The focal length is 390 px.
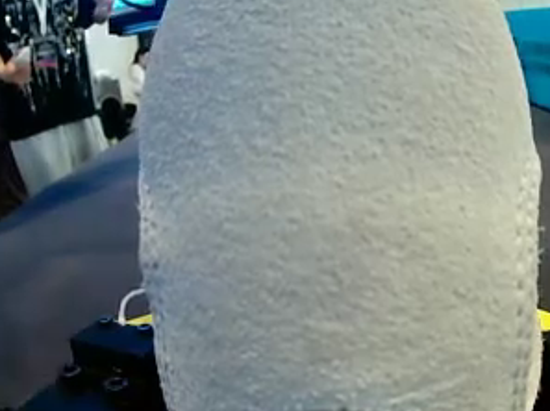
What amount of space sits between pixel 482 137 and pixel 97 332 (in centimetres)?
9.0

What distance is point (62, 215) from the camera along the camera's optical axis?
324 mm

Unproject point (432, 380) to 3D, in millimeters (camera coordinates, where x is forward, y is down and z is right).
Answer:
(45, 24, 19)

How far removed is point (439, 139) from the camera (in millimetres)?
47

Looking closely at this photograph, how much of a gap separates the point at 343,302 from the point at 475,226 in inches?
0.78

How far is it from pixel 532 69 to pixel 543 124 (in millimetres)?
127

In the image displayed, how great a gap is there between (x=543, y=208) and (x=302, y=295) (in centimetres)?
22.2

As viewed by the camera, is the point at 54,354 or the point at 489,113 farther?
the point at 54,354

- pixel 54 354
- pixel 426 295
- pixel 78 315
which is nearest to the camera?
pixel 426 295

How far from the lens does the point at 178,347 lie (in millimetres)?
54

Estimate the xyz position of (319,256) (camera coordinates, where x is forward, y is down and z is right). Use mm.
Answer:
(47, 6, 5)

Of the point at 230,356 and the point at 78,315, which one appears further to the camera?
the point at 78,315

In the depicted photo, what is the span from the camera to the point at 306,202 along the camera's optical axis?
4.8 cm

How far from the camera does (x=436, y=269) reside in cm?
4.6

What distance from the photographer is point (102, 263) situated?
0.233 meters

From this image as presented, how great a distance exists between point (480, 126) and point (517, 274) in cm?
2.2

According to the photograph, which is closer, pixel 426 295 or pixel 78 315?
pixel 426 295

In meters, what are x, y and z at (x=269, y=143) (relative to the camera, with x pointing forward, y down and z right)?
(0.050, -0.008, -0.001)

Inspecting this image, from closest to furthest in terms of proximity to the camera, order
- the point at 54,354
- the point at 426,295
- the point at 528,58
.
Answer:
1. the point at 426,295
2. the point at 54,354
3. the point at 528,58

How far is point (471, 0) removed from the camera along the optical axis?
47mm

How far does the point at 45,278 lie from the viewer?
223mm

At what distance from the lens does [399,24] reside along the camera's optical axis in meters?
0.047
